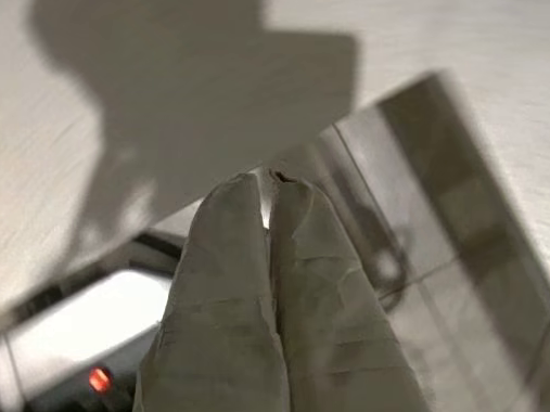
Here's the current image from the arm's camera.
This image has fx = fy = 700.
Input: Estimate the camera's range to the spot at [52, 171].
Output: ~0.347 meters
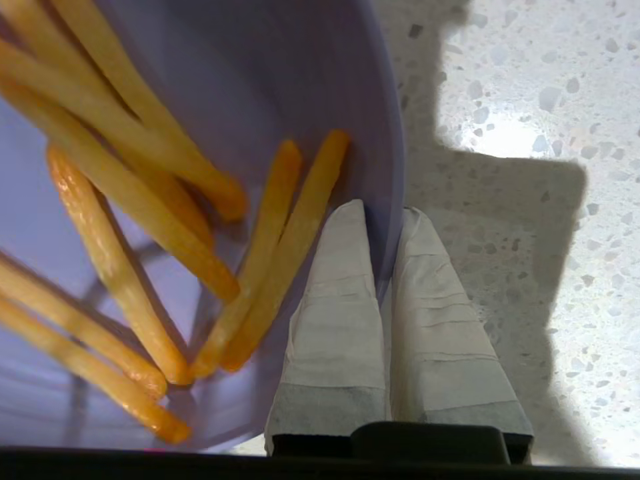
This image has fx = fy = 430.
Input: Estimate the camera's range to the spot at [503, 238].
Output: ~0.127 meters
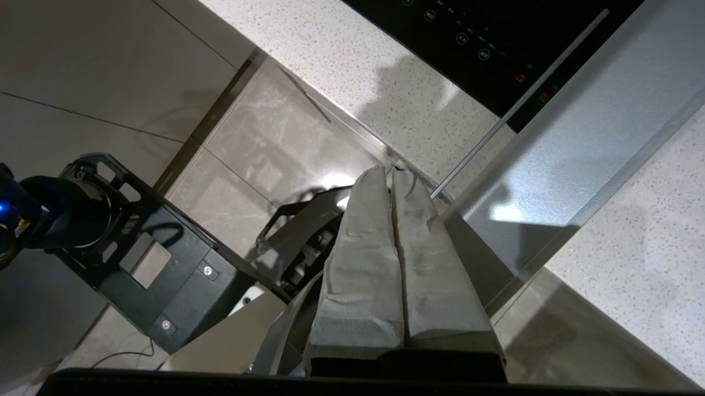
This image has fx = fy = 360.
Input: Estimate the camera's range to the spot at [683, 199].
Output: ~0.343 meters
